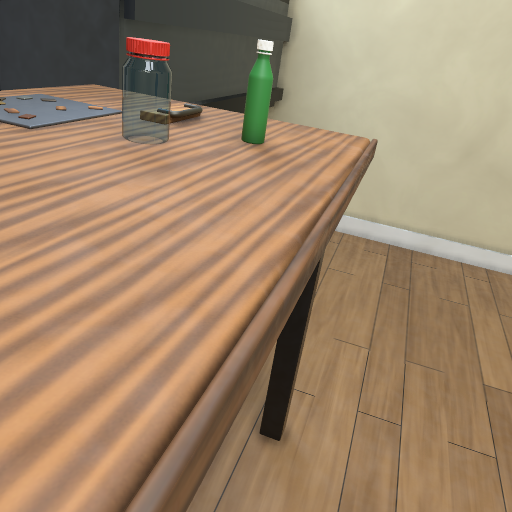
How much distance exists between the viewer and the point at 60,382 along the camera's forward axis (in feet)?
0.692

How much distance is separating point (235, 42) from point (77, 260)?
5.586ft

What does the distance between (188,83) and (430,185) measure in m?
1.473

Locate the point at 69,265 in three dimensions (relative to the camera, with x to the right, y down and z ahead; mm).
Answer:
(-127, 6, 308)

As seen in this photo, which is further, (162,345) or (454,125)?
(454,125)

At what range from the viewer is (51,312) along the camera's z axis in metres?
0.258

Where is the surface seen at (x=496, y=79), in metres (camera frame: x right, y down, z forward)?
(1.133, -0.832, 2.134)

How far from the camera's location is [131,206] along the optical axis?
0.419 meters

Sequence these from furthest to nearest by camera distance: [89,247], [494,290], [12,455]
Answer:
[494,290] → [89,247] → [12,455]

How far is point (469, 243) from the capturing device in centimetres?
245.4

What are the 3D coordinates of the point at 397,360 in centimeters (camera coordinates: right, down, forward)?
(50.0, 37.0, 160.1)

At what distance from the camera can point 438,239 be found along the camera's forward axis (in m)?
2.476

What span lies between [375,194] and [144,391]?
2.448 m

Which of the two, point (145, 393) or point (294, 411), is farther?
point (294, 411)

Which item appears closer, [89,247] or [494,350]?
[89,247]

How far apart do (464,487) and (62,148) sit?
1215 millimetres

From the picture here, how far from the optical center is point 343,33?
89.37 inches

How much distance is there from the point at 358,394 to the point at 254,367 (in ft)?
4.089

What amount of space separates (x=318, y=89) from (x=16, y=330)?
2.402 metres

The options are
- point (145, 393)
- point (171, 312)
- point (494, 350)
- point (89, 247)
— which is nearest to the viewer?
point (145, 393)

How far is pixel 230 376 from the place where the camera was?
23.1cm

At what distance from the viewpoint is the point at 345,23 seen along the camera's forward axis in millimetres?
2250

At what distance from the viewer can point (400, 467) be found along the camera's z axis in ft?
3.888
